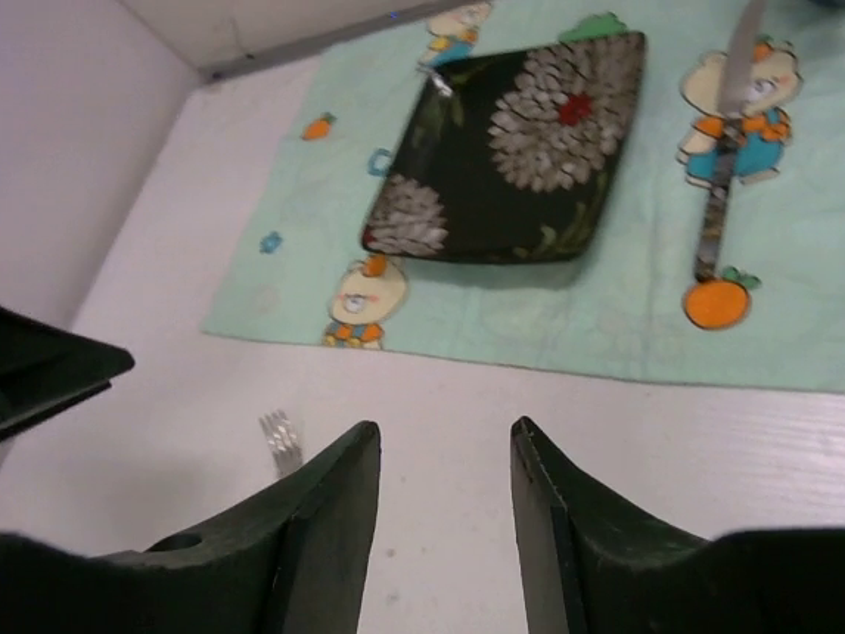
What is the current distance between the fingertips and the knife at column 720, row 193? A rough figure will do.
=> 28 centimeters
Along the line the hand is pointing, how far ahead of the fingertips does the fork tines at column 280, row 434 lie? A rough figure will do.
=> 16 centimeters
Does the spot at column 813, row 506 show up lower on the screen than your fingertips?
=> yes
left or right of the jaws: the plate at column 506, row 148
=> right
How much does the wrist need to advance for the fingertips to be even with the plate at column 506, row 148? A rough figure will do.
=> 33 centimeters
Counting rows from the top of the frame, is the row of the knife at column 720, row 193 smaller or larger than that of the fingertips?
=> smaller
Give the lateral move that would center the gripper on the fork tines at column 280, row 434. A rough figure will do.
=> left 14 centimeters
